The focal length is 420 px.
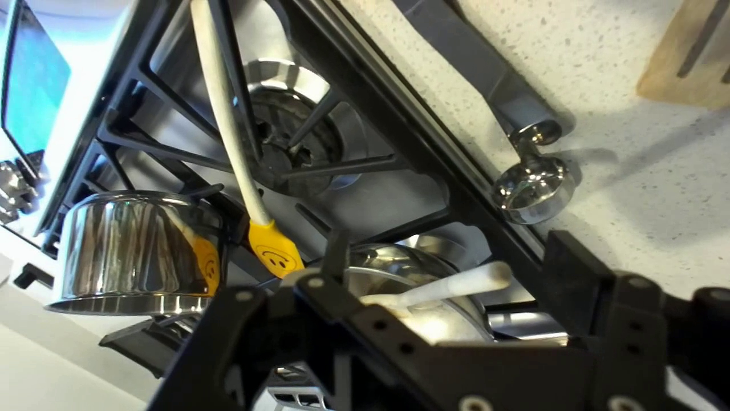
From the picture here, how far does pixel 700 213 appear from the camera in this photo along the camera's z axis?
30.8 cm

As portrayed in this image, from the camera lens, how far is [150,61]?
336 millimetres

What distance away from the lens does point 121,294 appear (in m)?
0.398

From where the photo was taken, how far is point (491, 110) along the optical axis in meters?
0.301

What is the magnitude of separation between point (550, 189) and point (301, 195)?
0.821 ft

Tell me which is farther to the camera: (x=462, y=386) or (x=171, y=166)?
(x=171, y=166)

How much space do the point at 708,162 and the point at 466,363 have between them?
0.940 ft

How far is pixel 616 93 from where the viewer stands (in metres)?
0.267

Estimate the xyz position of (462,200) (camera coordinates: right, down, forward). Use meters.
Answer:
(0.074, -0.005, 0.328)

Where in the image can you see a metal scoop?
[534,192]

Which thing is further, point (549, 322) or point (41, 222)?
point (41, 222)

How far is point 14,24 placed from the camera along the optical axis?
41.4 centimetres

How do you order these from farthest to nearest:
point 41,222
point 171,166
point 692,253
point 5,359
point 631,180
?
point 5,359 > point 41,222 > point 171,166 > point 692,253 > point 631,180

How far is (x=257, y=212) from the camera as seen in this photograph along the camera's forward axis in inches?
15.99

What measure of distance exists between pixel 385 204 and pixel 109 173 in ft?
1.062

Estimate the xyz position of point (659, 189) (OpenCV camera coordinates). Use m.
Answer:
(0.212, -0.013, 0.305)

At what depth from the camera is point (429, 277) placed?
0.335 meters

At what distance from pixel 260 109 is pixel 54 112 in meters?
0.307
